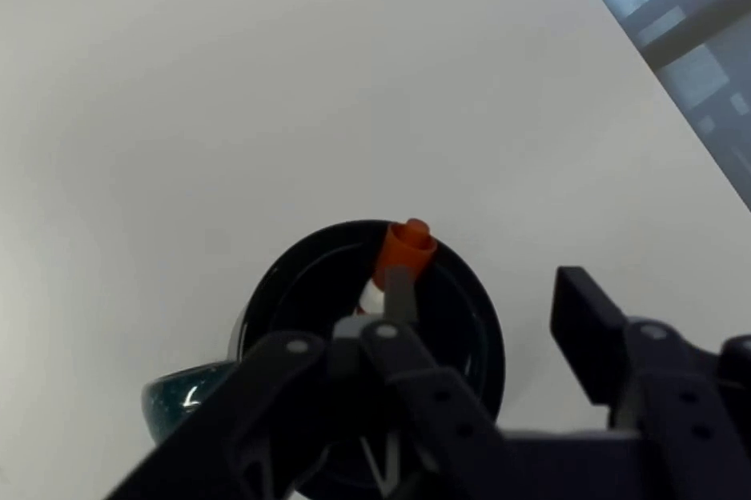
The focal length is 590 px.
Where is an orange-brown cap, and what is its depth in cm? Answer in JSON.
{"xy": [408, 244], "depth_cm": 21.8}
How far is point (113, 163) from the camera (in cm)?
28.4
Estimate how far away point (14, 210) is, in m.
0.266
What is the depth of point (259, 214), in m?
0.303
